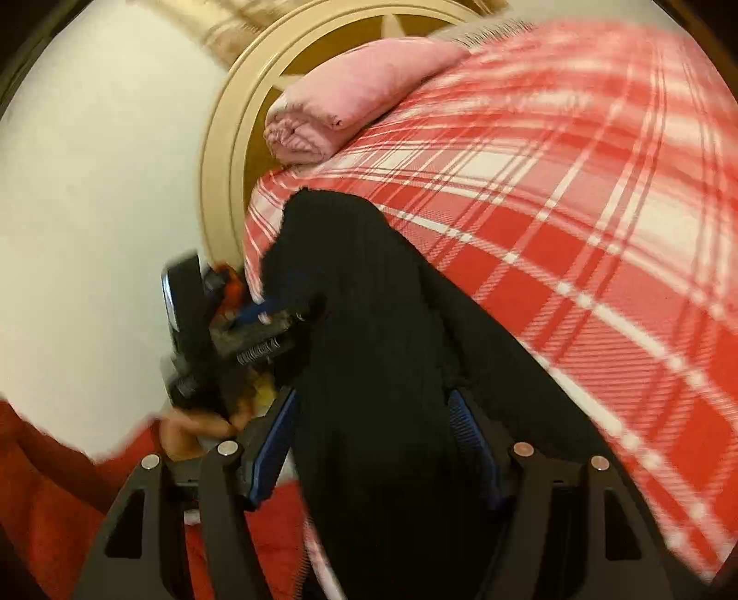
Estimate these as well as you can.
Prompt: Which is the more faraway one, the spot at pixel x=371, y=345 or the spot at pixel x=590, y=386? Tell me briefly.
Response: The spot at pixel x=371, y=345, by depth.

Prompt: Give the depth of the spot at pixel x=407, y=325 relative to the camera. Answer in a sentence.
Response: The camera is 15.9 cm from the spot at pixel x=407, y=325.

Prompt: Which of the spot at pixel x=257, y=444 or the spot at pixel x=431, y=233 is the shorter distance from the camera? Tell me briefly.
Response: The spot at pixel x=257, y=444, I think.

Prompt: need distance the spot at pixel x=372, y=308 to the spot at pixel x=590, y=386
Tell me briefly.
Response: Straight line: 13.4 cm.

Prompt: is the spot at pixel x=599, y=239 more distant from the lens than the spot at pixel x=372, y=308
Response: no

